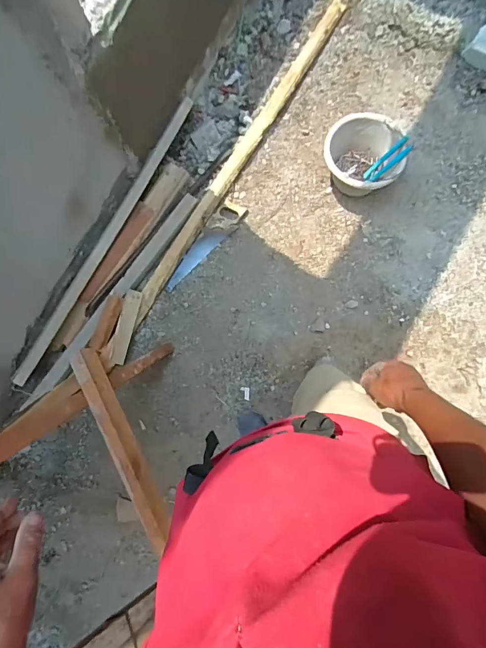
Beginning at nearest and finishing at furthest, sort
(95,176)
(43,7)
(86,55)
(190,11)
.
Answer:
(43,7) → (86,55) → (95,176) → (190,11)

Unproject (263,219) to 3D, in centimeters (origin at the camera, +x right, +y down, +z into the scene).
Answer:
(7.3, -38.6, 148.6)

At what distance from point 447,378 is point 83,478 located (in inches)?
53.52

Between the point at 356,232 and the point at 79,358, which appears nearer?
the point at 79,358

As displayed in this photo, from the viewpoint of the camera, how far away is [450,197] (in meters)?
1.472

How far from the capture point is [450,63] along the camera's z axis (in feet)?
5.220

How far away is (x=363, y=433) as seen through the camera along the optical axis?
50.9 cm

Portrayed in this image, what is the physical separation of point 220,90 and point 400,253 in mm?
952

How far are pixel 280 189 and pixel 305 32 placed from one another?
658 mm

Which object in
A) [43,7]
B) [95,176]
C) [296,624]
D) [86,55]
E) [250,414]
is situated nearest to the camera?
[296,624]

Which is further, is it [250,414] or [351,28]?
[351,28]

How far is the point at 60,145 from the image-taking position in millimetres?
999

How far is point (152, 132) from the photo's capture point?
5.495 ft

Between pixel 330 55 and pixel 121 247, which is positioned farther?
pixel 330 55

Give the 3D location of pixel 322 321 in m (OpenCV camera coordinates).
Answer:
(0.280, -0.005, 1.384)

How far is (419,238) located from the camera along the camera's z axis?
145.2 cm

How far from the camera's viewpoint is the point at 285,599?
19.6cm

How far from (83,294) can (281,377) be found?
765 mm

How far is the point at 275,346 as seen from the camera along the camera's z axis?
1.384 metres

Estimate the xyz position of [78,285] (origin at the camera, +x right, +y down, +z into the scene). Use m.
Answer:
(-0.584, -0.130, 1.363)

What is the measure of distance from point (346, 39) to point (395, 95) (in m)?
0.302

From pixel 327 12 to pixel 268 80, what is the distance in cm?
35.2

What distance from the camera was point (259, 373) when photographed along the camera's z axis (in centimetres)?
137.5
